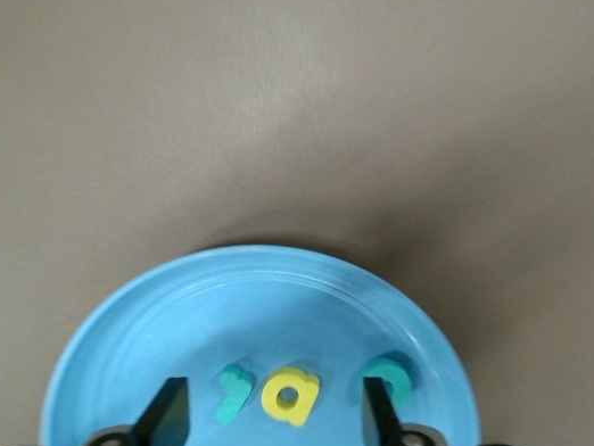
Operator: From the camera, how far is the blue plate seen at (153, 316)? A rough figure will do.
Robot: The z-distance from the camera to the blue plate seen at (153, 316) is 207 millimeters.
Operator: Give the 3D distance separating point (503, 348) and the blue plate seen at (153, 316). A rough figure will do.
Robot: A string stretched from point (503, 348) to the blue plate seen at (153, 316) would measure 172 millimeters.
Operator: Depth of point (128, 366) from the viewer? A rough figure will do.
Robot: The range from the camera to point (128, 366) is 212 millimeters.
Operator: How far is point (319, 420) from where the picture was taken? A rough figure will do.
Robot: The camera sees point (319, 420) at a depth of 218 millimeters.
